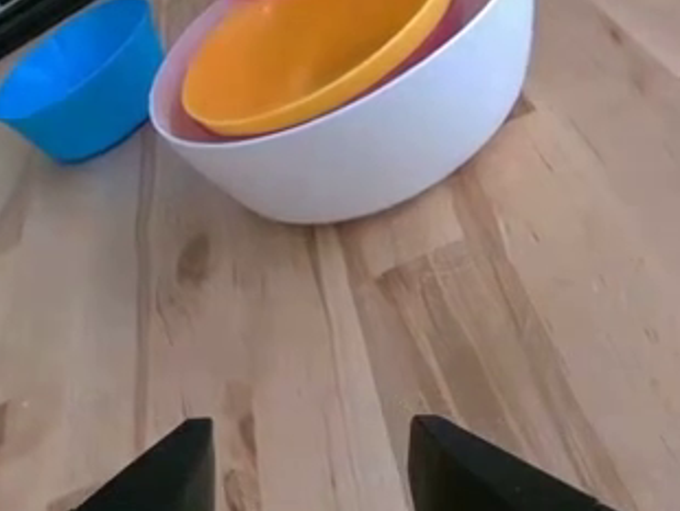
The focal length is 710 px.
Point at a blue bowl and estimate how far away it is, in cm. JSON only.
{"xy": [73, 93], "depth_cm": 40.1}
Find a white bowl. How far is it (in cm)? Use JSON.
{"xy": [336, 167], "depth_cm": 24.8}
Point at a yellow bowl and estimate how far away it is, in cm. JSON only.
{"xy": [308, 44], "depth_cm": 33.3}
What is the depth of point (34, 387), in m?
0.321
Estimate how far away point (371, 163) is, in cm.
24.7
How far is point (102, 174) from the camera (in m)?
0.422
